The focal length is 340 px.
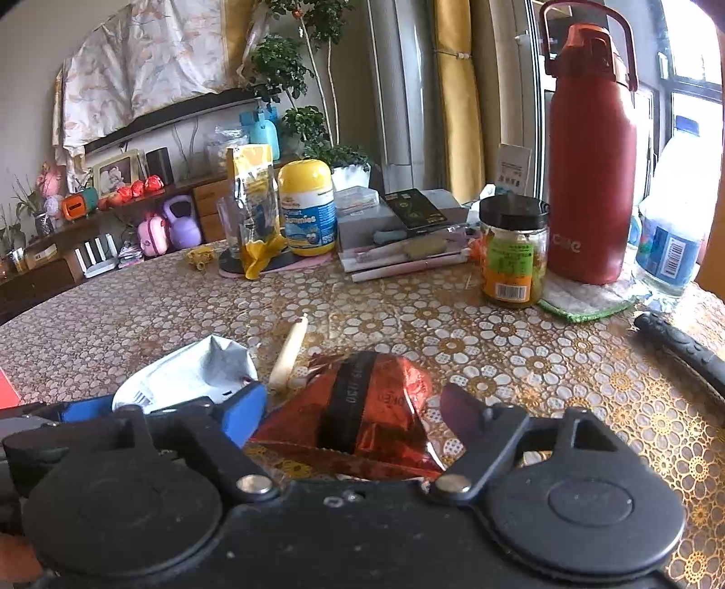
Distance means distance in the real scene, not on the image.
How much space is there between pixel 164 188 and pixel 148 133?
373 mm

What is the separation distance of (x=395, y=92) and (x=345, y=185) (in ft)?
1.602

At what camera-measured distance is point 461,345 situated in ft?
0.778

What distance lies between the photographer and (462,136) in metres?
1.236

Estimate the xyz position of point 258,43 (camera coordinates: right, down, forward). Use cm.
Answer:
(-46.2, -124.7, 117.3)

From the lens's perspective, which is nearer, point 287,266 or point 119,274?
point 287,266

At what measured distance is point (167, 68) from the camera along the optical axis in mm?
1113

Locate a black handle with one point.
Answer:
[680,349]

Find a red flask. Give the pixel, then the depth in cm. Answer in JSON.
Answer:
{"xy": [589, 154], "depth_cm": 23.0}

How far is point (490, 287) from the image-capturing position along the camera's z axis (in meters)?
0.272

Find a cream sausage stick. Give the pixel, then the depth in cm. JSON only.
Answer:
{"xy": [290, 349], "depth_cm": 23.9}

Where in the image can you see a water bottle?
(675,222)

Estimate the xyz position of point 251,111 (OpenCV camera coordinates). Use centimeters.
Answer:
(-53.3, -99.5, 143.8)

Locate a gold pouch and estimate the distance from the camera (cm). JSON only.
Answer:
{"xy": [254, 213], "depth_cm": 35.6}

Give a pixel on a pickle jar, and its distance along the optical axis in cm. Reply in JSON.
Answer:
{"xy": [512, 254], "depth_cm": 24.2}

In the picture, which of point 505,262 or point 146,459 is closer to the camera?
point 146,459

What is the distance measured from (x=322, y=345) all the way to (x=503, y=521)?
21.7cm

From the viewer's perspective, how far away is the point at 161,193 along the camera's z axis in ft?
4.299

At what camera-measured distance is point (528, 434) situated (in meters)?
0.077

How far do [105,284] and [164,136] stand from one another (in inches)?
57.62

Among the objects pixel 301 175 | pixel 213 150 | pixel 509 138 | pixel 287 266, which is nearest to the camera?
pixel 301 175

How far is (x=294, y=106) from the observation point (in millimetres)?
1405

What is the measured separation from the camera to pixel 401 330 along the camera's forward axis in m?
0.261
